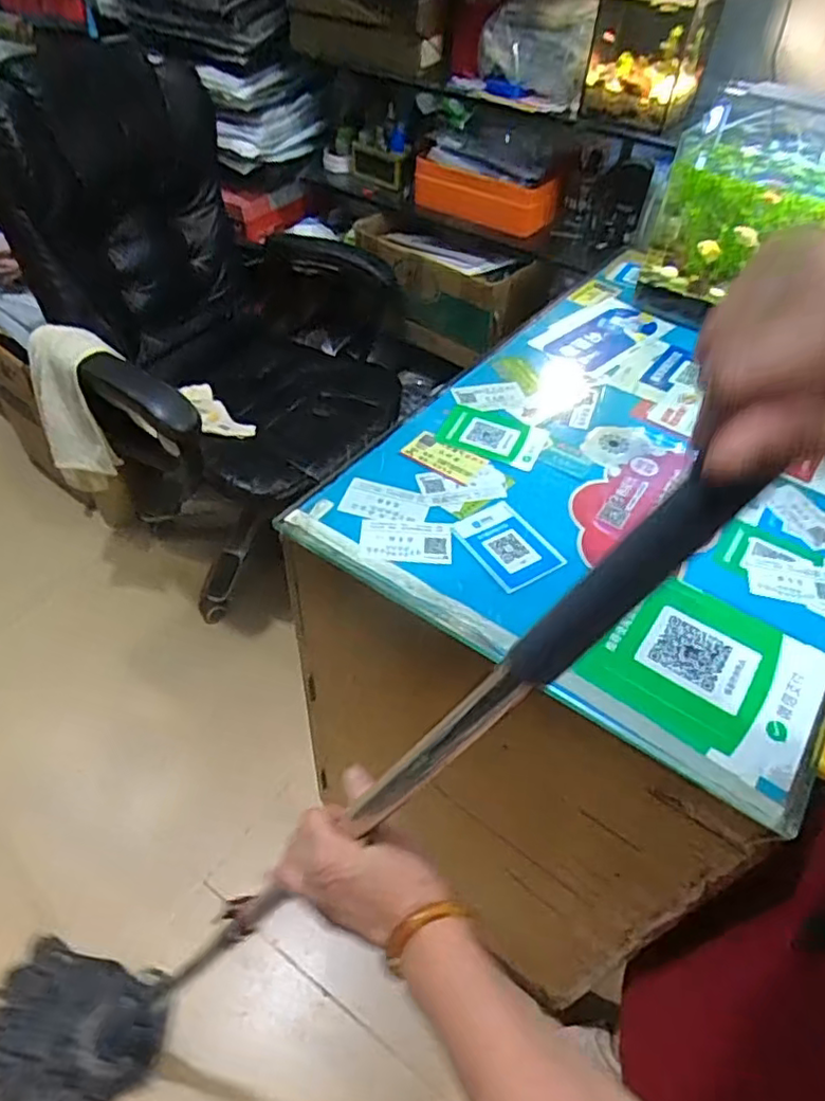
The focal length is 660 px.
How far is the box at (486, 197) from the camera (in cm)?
133.7
